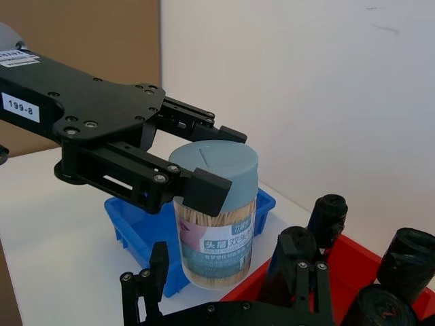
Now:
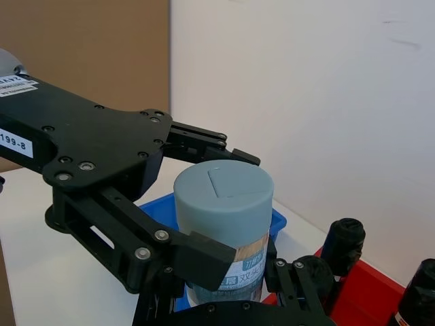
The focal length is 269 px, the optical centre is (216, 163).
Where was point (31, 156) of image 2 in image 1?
[38, 120]
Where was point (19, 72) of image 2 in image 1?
[20, 47]
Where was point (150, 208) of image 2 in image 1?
hidden
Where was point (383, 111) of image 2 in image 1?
[366, 95]
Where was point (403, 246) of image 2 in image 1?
[383, 222]
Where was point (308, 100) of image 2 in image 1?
[295, 85]
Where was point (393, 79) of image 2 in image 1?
[375, 64]
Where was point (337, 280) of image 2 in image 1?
[322, 252]
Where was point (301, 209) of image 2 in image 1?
[289, 192]
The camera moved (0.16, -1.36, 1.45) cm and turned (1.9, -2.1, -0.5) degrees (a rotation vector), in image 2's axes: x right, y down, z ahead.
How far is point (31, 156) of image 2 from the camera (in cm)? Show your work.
Match in image 1: (38, 120)
Lens distortion: small
Without the rotation = (38, 120) rotated by (-1.9, 2.1, 0.5) degrees = (53, 129)
Parallax in y = 129 - 156 = -27 px
Pixels from centre = 129 - 163 = -34 px
Depth = (focal length × move down - pixels from centre × move ahead) / parallax = (269 × (-1.36) - (-34) × 1.45) / (-27) = (-365.84 - (-49.3)) / (-27) = -316.54 / (-27) = 11.7 cm
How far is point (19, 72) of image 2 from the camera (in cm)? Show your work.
Match in image 1: (20, 47)
Lens distortion: small
Without the rotation = (20, 47) rotated by (-1.9, 2.1, 0.5) degrees = (38, 59)
Parallax in x = 38 - 19 = 19 px
Pixels from centre = 38 - 216 = -178 px
Depth = (focal length × move right - pixels from centre × move ahead) / parallax = (269 × 0.16 - (-178) × 1.45) / 19 = (43.04 - (-258.1)) / 19 = 301.14 / 19 = 15.8 cm
